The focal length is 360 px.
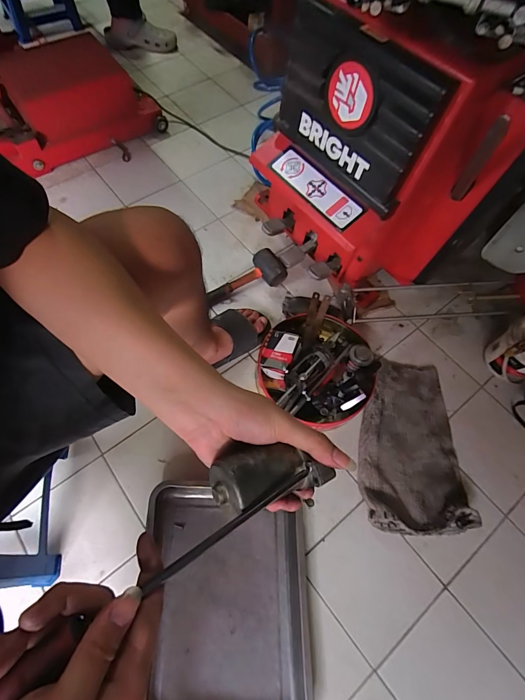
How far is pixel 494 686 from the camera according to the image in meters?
0.670

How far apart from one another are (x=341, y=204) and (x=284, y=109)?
24.1 centimetres

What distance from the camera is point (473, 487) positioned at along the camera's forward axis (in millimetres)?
804

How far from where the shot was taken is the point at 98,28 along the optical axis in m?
1.354

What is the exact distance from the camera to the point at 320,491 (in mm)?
754

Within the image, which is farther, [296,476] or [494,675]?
[494,675]

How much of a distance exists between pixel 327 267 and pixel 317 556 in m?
0.635

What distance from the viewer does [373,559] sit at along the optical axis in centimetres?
72.2

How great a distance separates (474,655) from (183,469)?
2.028 feet

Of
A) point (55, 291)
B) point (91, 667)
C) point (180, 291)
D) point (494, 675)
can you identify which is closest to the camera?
point (91, 667)

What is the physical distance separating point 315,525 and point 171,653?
0.336m

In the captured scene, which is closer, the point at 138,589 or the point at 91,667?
the point at 91,667

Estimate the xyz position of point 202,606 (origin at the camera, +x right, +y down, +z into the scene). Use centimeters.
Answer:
(-11.4, 46.0, 63.7)

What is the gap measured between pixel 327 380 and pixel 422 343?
0.290 meters

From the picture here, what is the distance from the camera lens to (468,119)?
613 millimetres

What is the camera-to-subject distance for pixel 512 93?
59.8 centimetres

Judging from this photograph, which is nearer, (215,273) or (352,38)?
(352,38)

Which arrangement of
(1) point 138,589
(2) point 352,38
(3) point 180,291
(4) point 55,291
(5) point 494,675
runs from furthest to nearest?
1. (5) point 494,675
2. (2) point 352,38
3. (3) point 180,291
4. (4) point 55,291
5. (1) point 138,589

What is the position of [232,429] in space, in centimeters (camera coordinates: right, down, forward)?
(-2.8, 6.6, 29.7)

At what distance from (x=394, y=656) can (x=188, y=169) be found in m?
1.292

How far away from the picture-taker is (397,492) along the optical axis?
765 mm

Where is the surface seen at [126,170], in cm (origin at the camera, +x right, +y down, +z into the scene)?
(-42.3, -55.1, 104.9)

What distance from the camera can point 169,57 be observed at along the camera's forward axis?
132.3 centimetres
